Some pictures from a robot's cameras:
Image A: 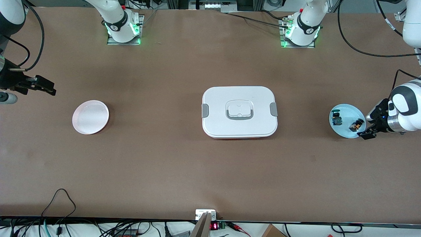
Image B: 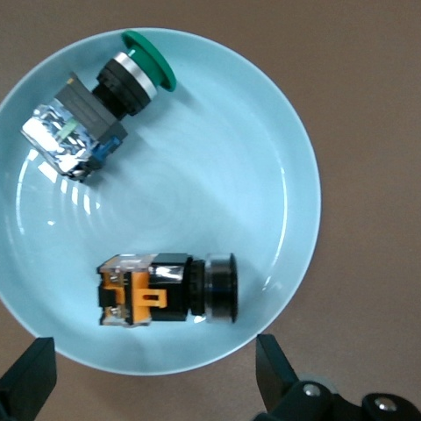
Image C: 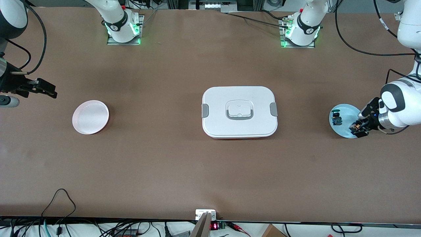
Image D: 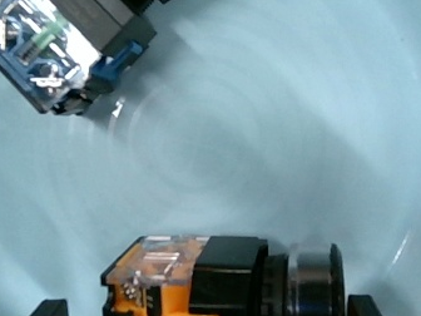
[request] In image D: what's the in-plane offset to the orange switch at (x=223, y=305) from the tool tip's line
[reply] right by 6 mm, up by 16 mm
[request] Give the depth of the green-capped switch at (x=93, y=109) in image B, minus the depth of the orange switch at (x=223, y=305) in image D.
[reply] 40 mm
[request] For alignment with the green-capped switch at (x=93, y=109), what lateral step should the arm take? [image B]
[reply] left by 33 mm
